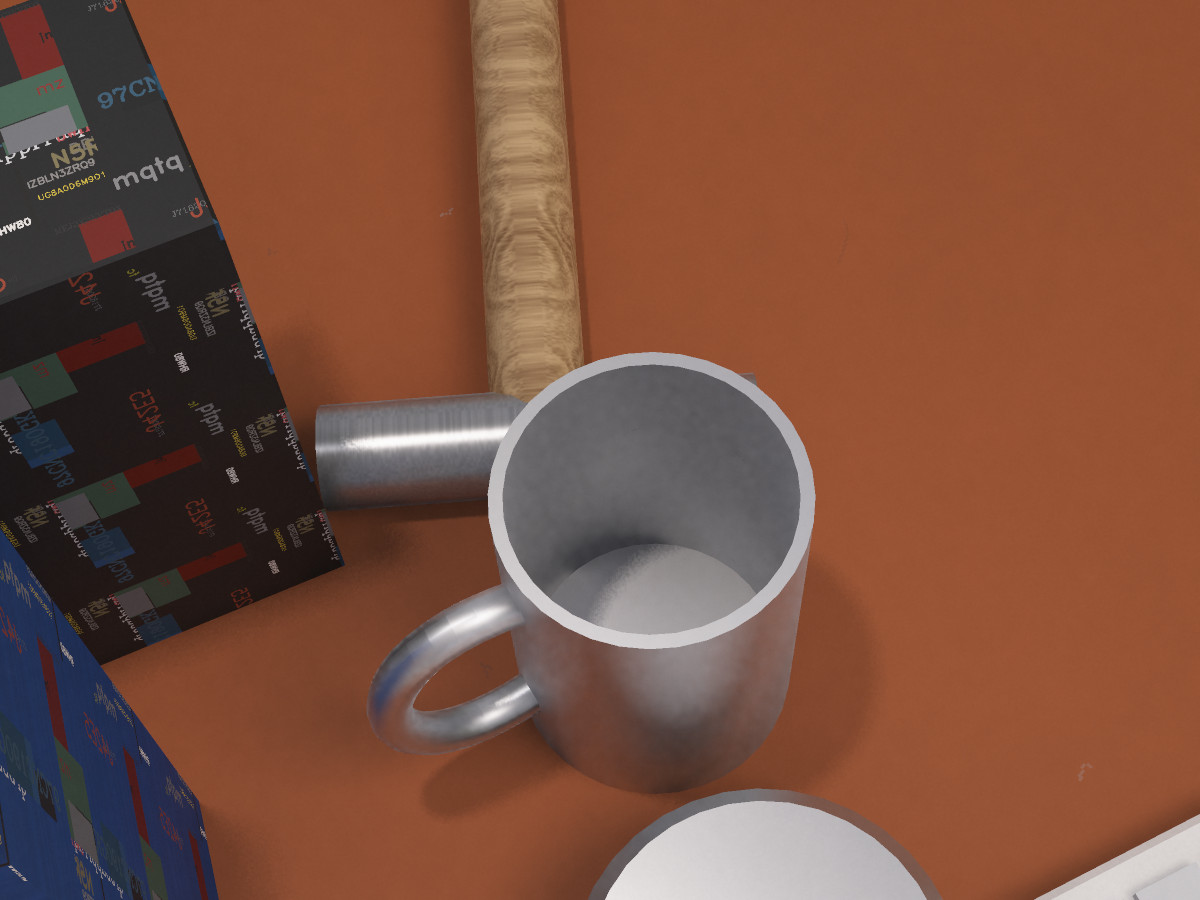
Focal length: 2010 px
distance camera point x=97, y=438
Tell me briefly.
From the viewpoint of this photo, point x=97, y=438 is 41.0 centimetres away.
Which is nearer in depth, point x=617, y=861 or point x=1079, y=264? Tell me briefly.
For point x=617, y=861 versus point x=1079, y=264, closer to the camera is point x=617, y=861.
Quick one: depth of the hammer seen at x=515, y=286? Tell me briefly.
The hammer seen at x=515, y=286 has a depth from the camera of 51.6 centimetres.
